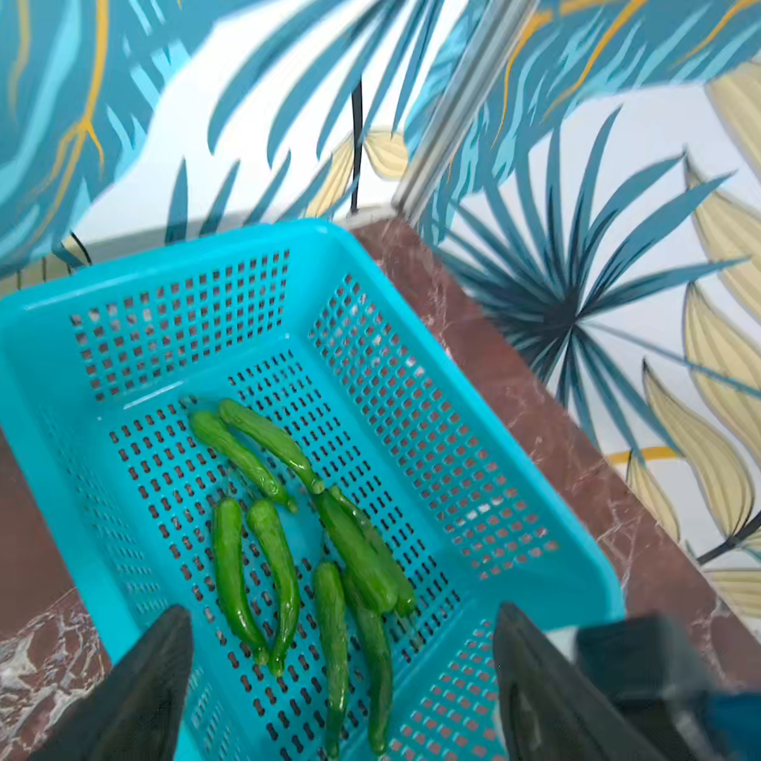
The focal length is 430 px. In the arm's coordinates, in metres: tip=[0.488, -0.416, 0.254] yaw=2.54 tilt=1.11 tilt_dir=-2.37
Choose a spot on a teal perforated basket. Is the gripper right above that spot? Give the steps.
Teal perforated basket: pixel (154, 263)
Going straight down, the gripper lands at: (209, 667)
Error right in the picture ≈ -0.082 m
Error up in the picture ≈ 0.202 m
Picture right, in the arm's axes = (cos(yaw), sin(yaw)) = (cos(2.54), sin(2.54)) = (-0.824, 0.566)
Picture up, in the arm's axes = (-sin(yaw), cos(yaw)) = (-0.566, -0.824)
Move = error right × picture right + error up × picture up = -0.082 × (-0.824, 0.566) + 0.202 × (-0.566, -0.824) = (-0.047, -0.213) m
Goal = tip + move = (0.488, -0.416) + (-0.047, -0.213) = (0.441, -0.629) m
Length of the move = √((-0.047)² + (-0.213)²) = 0.218 m
Lined up (within 0.02 m)? 0.218 ≥ 0.02, so no
